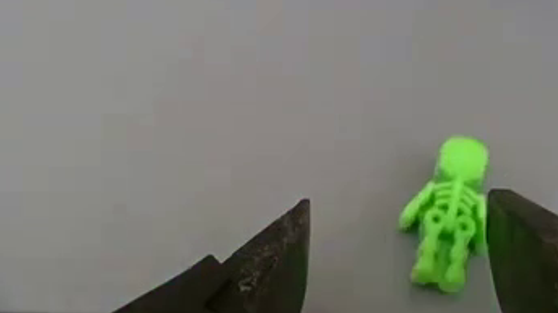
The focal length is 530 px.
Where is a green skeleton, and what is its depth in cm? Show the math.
Position in the image: (448, 206)
Edges: (441, 289), (444, 143)
Apparent size = √((444 - 441)² + (289 - 143)²) = 146 px
Physical size ≈ 3.3 cm
Depth = focal length × physical size / apparent size = 530 × 3.3 / 146 = 12.0 cm
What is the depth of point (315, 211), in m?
0.125
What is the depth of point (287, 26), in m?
0.157
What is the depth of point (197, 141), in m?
0.134
